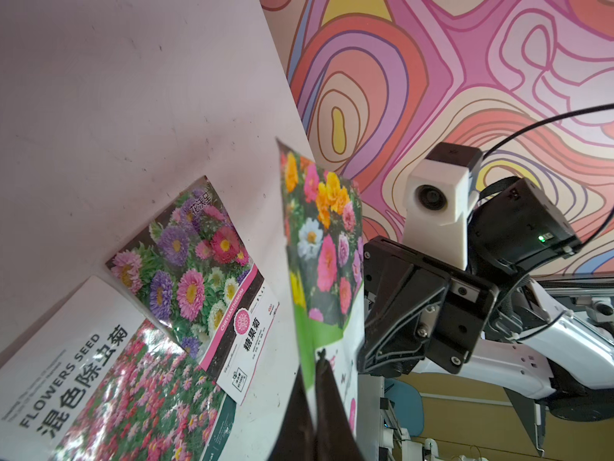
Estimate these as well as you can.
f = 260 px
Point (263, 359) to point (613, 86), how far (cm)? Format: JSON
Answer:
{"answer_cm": 64.5}
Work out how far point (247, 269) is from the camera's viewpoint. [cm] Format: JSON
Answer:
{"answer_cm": 28.4}
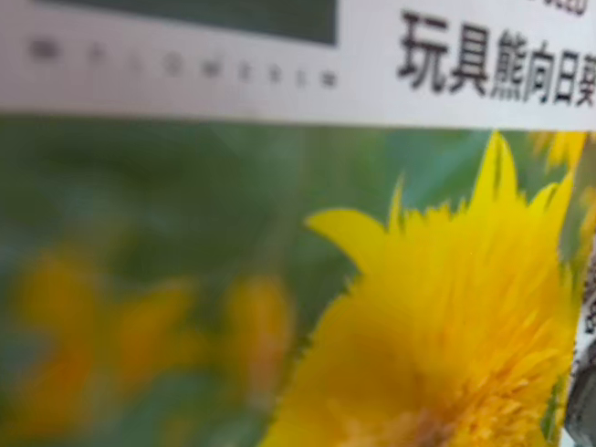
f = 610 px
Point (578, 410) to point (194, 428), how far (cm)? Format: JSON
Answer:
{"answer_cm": 10.8}
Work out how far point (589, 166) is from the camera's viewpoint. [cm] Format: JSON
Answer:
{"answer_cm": 11.3}
